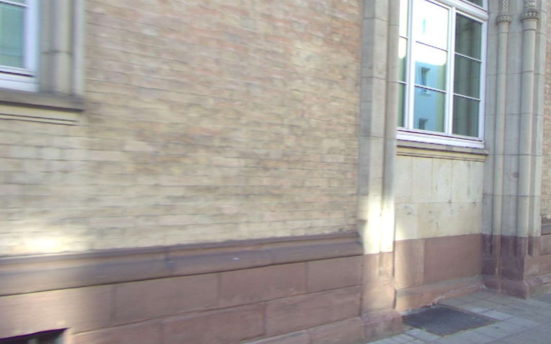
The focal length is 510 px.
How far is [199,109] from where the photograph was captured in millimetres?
3520

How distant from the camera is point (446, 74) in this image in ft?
19.5

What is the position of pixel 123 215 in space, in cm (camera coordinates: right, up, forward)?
(-93, -26, 321)

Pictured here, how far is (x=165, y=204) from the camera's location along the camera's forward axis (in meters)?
3.35

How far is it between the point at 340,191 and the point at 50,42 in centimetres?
238

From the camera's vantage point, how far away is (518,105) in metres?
6.23

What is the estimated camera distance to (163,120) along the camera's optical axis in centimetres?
335

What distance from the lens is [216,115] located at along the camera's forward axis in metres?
3.58

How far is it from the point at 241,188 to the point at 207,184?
28 centimetres

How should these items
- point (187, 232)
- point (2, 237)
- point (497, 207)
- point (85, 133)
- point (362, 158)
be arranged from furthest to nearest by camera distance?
point (497, 207) > point (362, 158) > point (187, 232) > point (85, 133) > point (2, 237)

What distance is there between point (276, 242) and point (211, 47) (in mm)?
1439

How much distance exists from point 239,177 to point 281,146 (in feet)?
1.46

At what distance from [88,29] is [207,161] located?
1069 millimetres

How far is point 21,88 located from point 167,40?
0.90 metres

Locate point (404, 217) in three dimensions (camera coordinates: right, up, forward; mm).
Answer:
(1403, -472, 5462)

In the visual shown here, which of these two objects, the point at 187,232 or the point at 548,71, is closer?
the point at 187,232

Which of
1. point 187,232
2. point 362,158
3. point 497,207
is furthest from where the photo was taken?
point 497,207

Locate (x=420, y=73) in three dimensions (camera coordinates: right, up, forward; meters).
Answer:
(1.71, 1.12, 5.96)

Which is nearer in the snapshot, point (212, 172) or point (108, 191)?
point (108, 191)

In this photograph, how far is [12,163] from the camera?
284 centimetres

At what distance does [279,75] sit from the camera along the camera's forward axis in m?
3.91

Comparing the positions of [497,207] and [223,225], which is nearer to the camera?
[223,225]

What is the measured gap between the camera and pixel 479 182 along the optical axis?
633 cm
